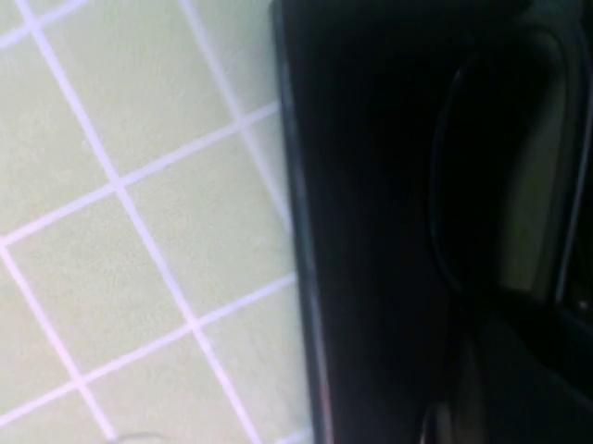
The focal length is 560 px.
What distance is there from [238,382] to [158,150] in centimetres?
7.2

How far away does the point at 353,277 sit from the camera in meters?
0.136

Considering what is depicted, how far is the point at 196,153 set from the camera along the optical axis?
0.157m

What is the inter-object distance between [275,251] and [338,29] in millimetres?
64

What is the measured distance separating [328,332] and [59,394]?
0.283 ft

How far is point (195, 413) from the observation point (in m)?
0.171

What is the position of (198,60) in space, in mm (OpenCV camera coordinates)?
(-26, -47, 152)

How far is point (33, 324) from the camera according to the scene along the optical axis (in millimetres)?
164

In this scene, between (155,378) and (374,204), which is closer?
(374,204)

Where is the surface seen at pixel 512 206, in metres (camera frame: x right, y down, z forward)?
(0.047, -0.006, 0.121)

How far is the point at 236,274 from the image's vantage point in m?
0.164

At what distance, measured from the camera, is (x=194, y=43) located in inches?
5.97

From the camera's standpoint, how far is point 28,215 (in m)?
0.158

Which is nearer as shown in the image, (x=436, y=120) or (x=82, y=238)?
(x=436, y=120)

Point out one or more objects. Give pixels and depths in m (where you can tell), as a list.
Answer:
- glasses (518, 184)
- dark case (370, 231): 0.133 m

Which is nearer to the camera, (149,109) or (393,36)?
(393,36)

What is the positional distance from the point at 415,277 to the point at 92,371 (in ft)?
0.326

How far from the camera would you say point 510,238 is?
12.2cm
